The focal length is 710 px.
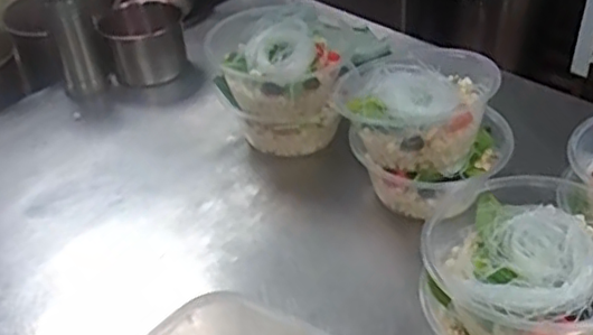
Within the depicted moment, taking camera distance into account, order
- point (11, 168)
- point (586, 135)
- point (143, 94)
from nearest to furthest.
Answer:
point (586, 135)
point (11, 168)
point (143, 94)

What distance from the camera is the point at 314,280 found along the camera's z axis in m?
0.690

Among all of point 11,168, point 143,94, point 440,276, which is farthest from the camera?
point 143,94

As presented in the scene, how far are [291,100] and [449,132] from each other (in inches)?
7.01

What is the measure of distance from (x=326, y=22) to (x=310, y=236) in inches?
15.92

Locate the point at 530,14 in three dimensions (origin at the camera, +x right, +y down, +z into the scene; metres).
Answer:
(0.595, -0.389, 1.790)

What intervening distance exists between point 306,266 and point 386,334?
116 millimetres

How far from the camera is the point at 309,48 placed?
76.7 cm

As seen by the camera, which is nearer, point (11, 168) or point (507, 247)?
point (507, 247)

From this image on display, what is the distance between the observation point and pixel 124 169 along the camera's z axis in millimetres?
816

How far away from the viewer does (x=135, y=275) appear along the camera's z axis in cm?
68.3

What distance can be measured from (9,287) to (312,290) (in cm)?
29.7

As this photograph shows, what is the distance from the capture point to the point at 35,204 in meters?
0.780

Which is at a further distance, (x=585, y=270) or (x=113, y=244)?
(x=113, y=244)

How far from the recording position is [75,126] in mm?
890

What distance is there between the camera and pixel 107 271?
0.691 m

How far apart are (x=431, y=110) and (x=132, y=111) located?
1.408 ft

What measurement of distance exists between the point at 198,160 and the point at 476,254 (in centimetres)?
38.7

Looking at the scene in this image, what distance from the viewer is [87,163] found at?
82.8 cm

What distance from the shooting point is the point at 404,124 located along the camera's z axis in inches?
26.62

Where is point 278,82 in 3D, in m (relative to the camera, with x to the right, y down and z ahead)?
(-0.020, -0.090, 0.750)

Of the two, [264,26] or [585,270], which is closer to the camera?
[585,270]

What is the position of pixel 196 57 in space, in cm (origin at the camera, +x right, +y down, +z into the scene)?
(-15.1, -16.5, 106.5)
